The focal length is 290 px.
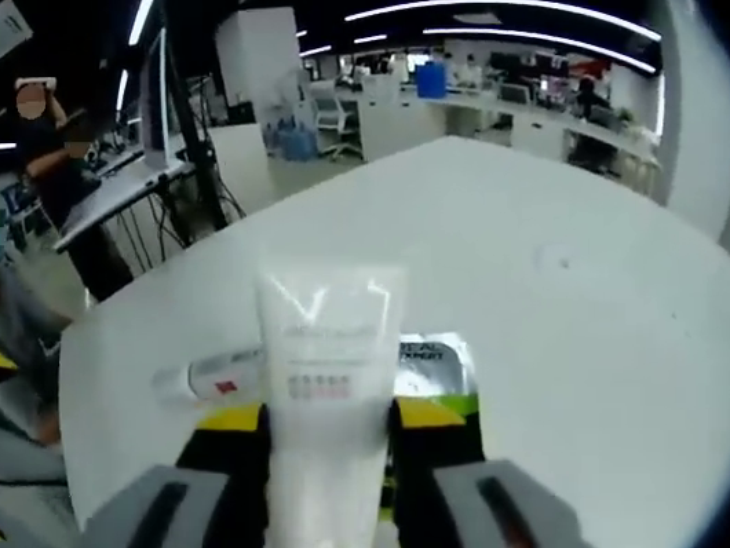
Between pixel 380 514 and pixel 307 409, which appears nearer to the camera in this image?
pixel 307 409

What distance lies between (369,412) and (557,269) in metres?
0.33

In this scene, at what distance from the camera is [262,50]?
3.24 metres

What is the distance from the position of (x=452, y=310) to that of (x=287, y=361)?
0.22 metres

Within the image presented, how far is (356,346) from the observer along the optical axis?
0.307 feet

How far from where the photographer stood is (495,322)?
25.8 cm

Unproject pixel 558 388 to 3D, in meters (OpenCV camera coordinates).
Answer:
(0.168, 0.096, 0.191)

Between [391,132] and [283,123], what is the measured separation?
203.9cm

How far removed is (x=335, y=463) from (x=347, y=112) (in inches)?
132.29

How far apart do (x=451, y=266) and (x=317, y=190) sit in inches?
13.10

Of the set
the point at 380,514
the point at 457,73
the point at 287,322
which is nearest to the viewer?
the point at 287,322

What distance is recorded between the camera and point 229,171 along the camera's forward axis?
1700 mm

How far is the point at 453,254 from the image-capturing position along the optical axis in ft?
1.14

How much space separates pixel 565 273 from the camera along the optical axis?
11.89 inches

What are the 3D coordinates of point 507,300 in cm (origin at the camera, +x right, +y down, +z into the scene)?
(15.1, 2.8, 27.8)

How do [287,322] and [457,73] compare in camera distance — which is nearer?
[287,322]

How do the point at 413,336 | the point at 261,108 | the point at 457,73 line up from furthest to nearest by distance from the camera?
the point at 457,73 > the point at 261,108 > the point at 413,336

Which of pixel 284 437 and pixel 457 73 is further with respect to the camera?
pixel 457 73

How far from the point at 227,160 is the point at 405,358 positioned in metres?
1.90

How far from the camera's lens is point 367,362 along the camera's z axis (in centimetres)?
9.5

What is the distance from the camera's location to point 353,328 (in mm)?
94

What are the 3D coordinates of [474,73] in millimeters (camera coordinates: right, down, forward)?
(2067, -3527, 3969)

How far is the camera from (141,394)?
203 mm
